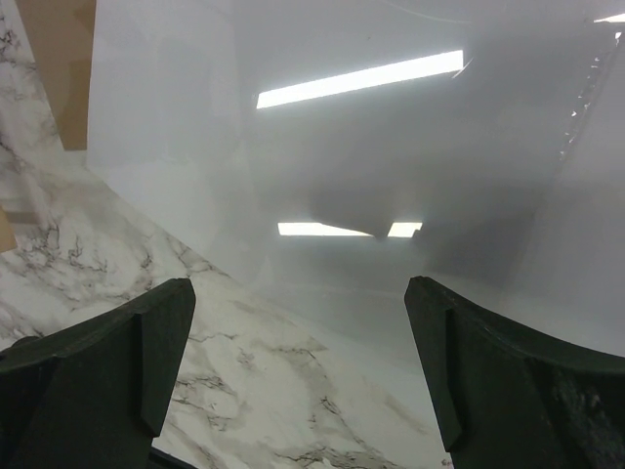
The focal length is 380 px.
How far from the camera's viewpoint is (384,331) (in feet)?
0.617

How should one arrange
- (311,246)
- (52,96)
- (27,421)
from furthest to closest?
(52,96) → (311,246) → (27,421)

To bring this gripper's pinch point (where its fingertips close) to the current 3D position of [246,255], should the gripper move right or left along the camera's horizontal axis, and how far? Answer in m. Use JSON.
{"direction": "left", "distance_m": 0.032}

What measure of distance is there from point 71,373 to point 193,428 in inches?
10.91

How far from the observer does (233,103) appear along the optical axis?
17.9 centimetres

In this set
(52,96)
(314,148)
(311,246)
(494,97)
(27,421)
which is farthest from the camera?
(52,96)

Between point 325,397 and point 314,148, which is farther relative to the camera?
point 325,397

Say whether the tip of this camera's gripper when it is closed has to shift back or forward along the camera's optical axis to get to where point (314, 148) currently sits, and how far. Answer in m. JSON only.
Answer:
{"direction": "forward", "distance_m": 0.020}

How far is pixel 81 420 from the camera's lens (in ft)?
0.259

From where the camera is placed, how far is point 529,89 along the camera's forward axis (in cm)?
12.5

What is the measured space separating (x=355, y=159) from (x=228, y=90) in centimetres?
7.0

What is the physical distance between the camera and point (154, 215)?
0.237 metres

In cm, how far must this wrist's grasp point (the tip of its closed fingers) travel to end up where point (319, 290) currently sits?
4.9

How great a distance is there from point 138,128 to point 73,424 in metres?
0.178

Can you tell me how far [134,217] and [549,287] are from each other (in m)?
0.234

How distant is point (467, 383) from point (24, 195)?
0.351 meters

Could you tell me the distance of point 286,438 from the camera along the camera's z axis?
26.0 cm

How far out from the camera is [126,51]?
0.198 metres

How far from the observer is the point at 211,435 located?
305mm

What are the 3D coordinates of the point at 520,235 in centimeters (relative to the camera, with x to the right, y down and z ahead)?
(7.7, 0.0, 14.3)

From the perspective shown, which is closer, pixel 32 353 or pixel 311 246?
pixel 32 353

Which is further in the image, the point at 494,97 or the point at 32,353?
the point at 494,97

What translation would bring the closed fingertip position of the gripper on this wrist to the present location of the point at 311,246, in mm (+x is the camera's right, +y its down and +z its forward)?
(4, -15, 40)

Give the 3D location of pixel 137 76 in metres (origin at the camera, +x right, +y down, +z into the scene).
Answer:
(-0.094, -0.085, 0.201)

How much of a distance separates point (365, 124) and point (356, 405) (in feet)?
0.506

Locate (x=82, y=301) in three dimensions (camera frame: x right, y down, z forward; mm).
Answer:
(-199, 55, 325)

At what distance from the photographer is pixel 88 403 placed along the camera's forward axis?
0.267ft
